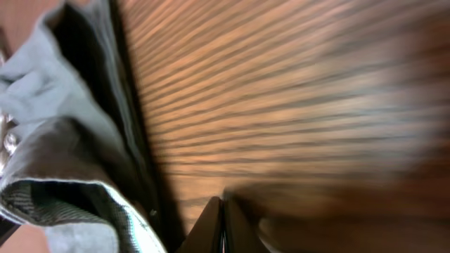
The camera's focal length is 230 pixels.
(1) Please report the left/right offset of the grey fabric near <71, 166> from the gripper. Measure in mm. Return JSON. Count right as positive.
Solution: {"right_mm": -84}
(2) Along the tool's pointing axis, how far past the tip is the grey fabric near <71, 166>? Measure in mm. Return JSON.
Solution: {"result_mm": 32}
